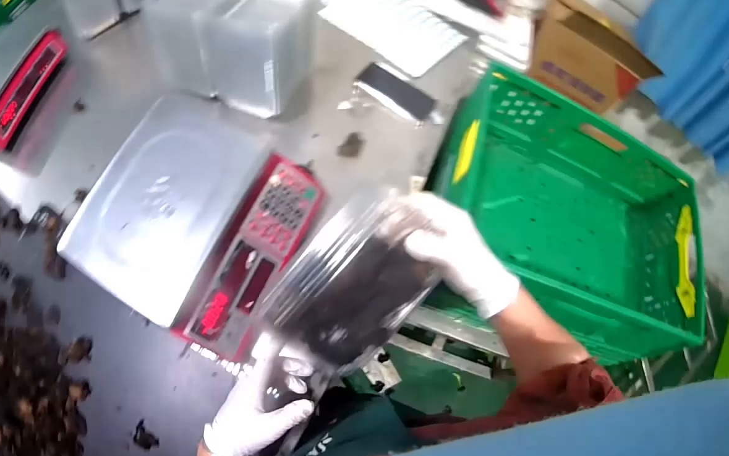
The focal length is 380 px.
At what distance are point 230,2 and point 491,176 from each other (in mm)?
600

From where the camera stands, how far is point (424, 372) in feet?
4.05

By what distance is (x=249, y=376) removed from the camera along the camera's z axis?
340 millimetres

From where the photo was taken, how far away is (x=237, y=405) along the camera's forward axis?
0.33 meters

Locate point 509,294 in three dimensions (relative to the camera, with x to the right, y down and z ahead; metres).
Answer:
(0.142, 0.067, 0.351)

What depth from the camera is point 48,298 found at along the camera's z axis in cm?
46.0

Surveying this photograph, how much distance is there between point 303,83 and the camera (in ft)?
2.12

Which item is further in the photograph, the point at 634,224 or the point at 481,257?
the point at 634,224

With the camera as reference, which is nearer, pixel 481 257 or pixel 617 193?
pixel 481 257

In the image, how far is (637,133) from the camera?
3.990 ft

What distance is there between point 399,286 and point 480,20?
767 mm

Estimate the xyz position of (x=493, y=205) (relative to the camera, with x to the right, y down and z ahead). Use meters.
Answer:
(0.261, -0.043, 0.741)

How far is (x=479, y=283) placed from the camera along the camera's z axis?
1.133 ft

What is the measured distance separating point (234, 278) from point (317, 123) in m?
0.32

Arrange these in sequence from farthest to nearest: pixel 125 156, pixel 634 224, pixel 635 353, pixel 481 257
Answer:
pixel 634 224
pixel 635 353
pixel 125 156
pixel 481 257

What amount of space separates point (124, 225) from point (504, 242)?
658mm

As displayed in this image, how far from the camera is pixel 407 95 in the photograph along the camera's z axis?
708 millimetres

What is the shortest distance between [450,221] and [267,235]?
274mm

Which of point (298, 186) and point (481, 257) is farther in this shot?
point (298, 186)

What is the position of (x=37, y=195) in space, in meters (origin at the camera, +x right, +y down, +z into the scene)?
(-0.588, -0.042, 0.496)

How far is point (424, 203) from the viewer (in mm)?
353

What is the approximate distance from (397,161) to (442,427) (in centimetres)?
47.1

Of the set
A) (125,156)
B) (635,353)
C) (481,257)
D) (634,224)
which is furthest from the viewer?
(634,224)
